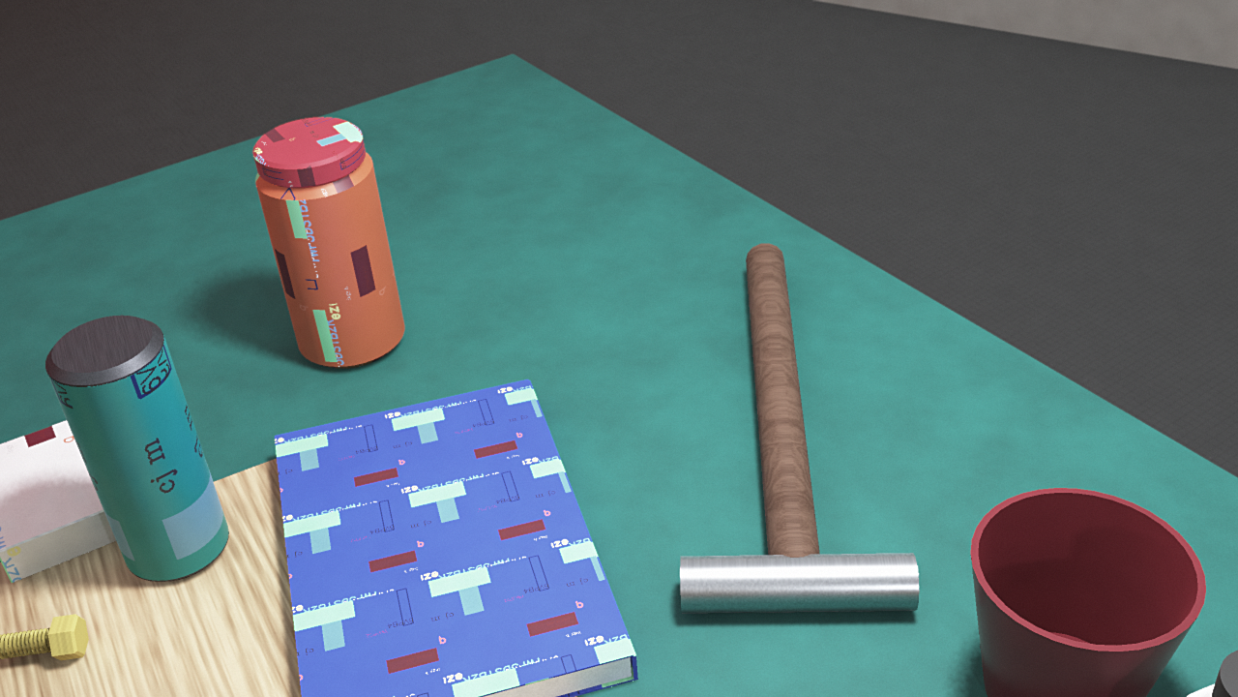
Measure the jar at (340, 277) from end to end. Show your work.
True size ≈ 15.1 cm
Edges: (301, 120), (362, 365)
Apparent size = √((362 − 301)² + (365 − 120)²) = 252 px
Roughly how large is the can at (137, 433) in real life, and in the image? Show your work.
True size ≈ 13.9 cm
Edges: (91, 321), (195, 573)
Apparent size = √((195 − 91)² + (573 − 321)²) = 273 px
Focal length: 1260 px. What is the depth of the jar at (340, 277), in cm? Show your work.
Distance = focal length × true size ÷ apparent size = 1260 × 15.1 ÷ 252 = 75.5 cm
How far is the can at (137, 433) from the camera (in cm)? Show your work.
Distance = focal length × true size ÷ apparent size = 1260 × 13.9 ÷ 273 = 64.2 cm
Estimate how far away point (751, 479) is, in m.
0.68
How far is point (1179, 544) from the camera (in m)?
0.52
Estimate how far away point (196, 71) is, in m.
3.35
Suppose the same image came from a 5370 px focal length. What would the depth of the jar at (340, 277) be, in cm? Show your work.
Distance = focal length × true size ÷ apparent size = 5370 × 15.1 ÷ 252 = 321.8 cm
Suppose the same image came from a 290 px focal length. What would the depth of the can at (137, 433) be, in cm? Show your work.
Distance = focal length × true size ÷ apparent size = 290 × 13.9 ÷ 273 = 14.8 cm
